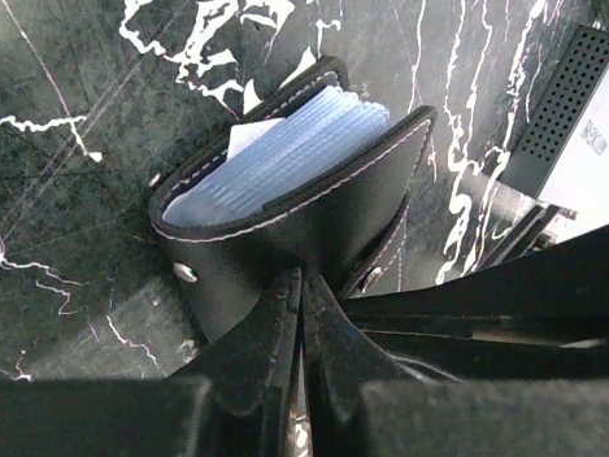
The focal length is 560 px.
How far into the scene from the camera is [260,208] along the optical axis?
0.433 ft

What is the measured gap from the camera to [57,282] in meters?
0.124

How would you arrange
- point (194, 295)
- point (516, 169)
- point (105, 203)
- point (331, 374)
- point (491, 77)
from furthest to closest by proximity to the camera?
point (516, 169), point (491, 77), point (194, 295), point (105, 203), point (331, 374)

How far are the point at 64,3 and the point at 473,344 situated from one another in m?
0.110

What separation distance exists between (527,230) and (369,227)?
362 millimetres

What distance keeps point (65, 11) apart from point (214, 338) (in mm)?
97

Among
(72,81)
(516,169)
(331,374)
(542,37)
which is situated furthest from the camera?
(516,169)

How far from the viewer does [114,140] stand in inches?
4.60

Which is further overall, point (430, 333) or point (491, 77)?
point (491, 77)

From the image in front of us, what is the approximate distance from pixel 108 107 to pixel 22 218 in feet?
0.090

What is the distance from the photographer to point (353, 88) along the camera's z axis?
0.173m

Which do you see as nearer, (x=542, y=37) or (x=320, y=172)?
(x=320, y=172)

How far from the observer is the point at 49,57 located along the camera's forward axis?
0.098 metres

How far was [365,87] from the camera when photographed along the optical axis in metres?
0.179

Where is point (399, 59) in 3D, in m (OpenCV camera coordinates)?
(0.031, -0.056, 0.185)

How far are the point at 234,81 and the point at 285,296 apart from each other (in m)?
0.053

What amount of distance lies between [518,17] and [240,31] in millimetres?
165

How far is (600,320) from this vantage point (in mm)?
106

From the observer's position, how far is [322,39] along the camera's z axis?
0.151 metres

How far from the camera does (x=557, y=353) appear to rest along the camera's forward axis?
0.112 meters

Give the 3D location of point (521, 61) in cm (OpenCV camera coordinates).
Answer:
(10.6, -8.1, 27.0)

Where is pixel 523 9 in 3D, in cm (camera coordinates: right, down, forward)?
(9.7, -9.6, 24.3)

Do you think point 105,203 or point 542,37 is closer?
point 105,203
